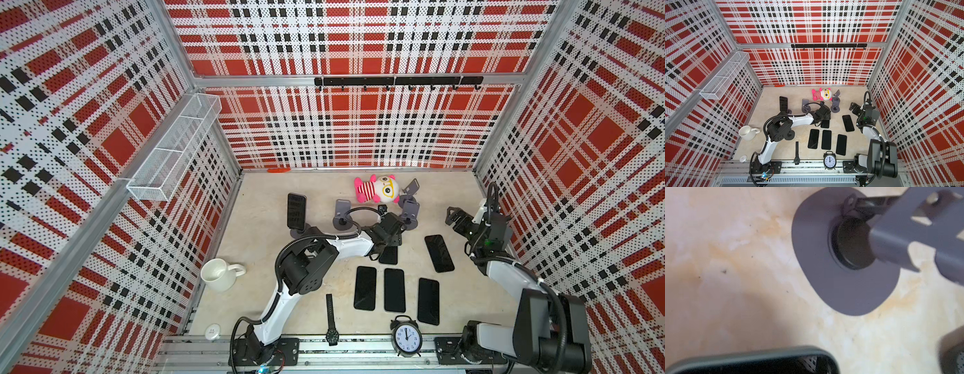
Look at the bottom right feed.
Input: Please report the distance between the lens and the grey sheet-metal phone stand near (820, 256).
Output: 14.4 cm.
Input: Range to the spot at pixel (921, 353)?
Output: 17.7 cm.
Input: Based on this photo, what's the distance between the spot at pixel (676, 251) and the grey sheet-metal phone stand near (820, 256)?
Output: 8.6 cm.
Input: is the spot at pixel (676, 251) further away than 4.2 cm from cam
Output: Yes.
